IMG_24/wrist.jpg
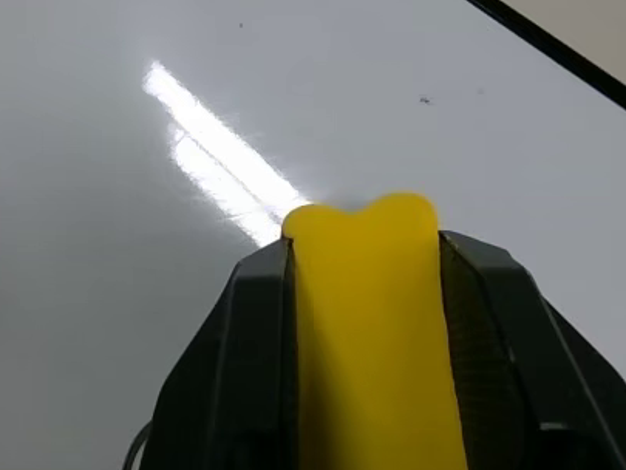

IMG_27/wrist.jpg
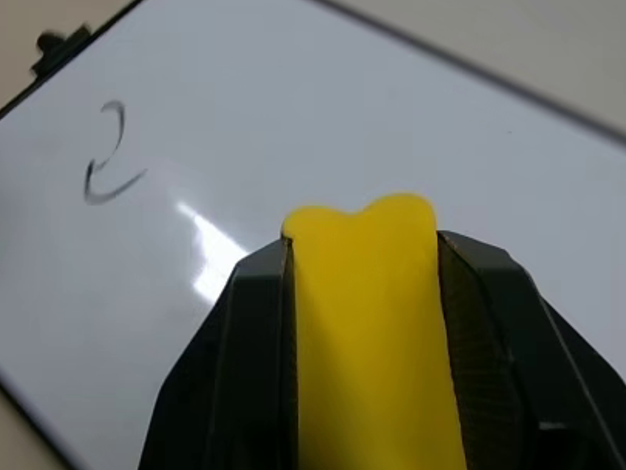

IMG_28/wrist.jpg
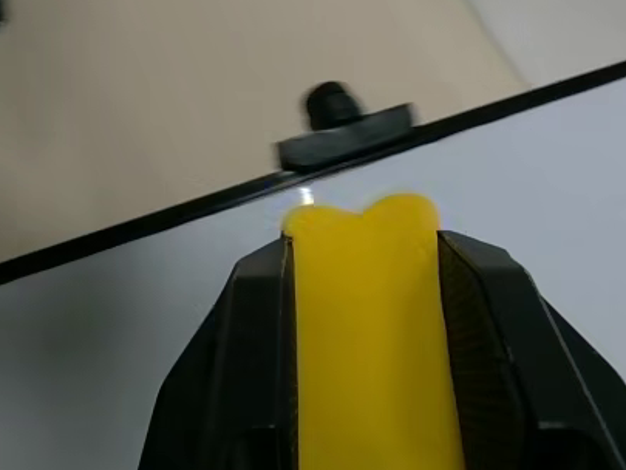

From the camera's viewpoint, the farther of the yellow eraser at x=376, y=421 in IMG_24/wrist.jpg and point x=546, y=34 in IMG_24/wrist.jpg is point x=546, y=34 in IMG_24/wrist.jpg.
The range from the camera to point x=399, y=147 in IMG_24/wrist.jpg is 13.1 centimetres.
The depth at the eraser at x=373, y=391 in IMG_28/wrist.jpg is 8.7 centimetres.
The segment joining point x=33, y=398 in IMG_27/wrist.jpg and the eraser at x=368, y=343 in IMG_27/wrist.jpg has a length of 14.5 centimetres.
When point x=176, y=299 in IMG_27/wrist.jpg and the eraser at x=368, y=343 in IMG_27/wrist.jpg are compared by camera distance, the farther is point x=176, y=299 in IMG_27/wrist.jpg.
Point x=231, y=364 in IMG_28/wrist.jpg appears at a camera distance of 6.9 centimetres.
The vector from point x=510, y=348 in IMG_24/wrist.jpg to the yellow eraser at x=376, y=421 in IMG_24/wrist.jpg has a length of 2.8 centimetres.
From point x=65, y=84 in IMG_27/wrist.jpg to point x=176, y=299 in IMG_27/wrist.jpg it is 11.8 centimetres.
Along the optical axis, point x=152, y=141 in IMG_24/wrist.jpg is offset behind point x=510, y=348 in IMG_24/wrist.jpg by 6.8 centimetres.
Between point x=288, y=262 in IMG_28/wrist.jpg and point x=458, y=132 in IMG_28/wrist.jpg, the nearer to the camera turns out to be point x=288, y=262 in IMG_28/wrist.jpg.
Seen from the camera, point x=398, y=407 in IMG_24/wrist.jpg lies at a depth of 8.9 centimetres.
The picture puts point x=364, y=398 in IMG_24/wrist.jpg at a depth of 9.0 centimetres.
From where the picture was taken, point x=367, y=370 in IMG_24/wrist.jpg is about 9.1 centimetres away.
